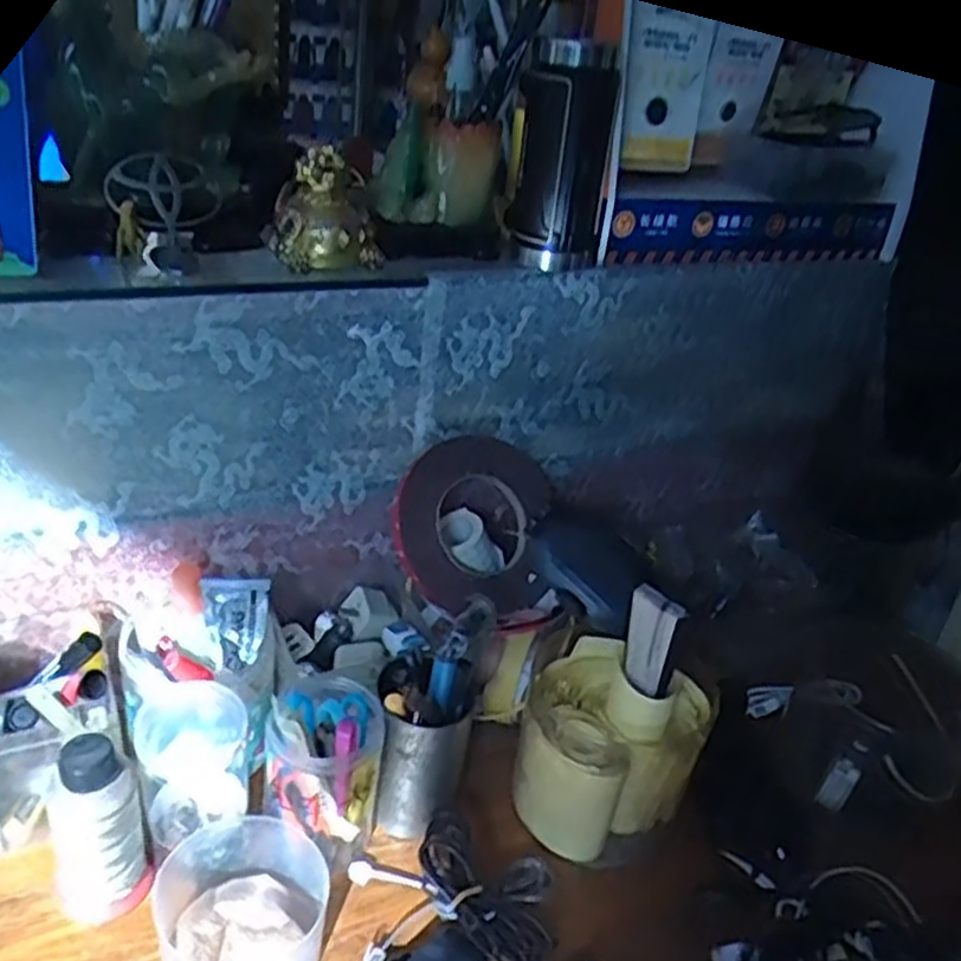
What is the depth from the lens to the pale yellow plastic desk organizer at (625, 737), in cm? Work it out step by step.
Edge pixels: (624, 643), (539, 841)
Actual size across the line of sight ≈ 15.4 cm
Apparent size = sqrt((624 - 539)^2 + (841 - 643)^2) = 215 px
Focal length ≈ 890 px
Depth = focal length * actual size / apparent size = 890 * 15.4 / 215 = 63.7 cm
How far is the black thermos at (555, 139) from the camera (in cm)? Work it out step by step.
Edge pixels: (575, 39), (548, 271)
Actual size across the line of sight ≈ 17.1 cm
Apparent size = sqrt((575 - 548)^2 + (271 - 39)^2) = 234 px
Depth = focal length * actual size / apparent size = 890 * 17.1 / 234 = 65.0 cm
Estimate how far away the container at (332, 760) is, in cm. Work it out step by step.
Edge pixels: (357, 682), (333, 871)
Actual size across the line of sight ≈ 12.4 cm
Apparent size = sqrt((357 - 333)^2 + (871 - 682)^2) = 191 px
Depth = focal length * actual size / apparent size = 890 * 12.4 / 191 = 57.8 cm
